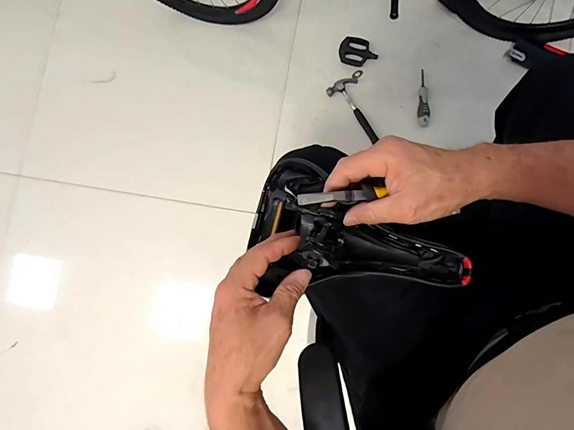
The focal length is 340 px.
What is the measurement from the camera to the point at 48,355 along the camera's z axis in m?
1.084

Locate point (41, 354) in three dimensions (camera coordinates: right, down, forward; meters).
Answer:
(-0.711, 0.408, 1.083)

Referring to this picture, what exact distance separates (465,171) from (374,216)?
8.7 cm

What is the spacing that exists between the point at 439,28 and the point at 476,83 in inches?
7.78

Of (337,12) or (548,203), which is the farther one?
(337,12)

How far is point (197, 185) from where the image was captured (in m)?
1.084

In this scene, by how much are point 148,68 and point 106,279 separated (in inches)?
25.82

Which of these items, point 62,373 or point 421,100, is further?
point 62,373

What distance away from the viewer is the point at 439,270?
0.346m

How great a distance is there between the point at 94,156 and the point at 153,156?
181 mm

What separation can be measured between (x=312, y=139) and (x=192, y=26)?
52.2 centimetres

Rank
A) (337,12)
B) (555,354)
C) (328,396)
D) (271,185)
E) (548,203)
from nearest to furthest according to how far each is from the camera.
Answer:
(555,354) → (548,203) → (328,396) → (271,185) → (337,12)

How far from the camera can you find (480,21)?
0.893 m

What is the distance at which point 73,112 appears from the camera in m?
1.155

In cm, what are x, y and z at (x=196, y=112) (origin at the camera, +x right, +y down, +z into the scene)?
(-27.8, -32.2, 111.0)

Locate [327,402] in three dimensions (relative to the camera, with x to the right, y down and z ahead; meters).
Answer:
(0.041, 0.183, 0.333)

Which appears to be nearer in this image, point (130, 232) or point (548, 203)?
point (548, 203)

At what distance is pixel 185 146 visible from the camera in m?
1.095

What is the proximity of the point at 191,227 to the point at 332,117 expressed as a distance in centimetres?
53.7

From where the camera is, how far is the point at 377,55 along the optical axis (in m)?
0.983

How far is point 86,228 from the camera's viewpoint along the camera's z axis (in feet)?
3.600

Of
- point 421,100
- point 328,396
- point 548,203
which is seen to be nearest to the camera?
point 548,203

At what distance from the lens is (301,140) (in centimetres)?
103.1
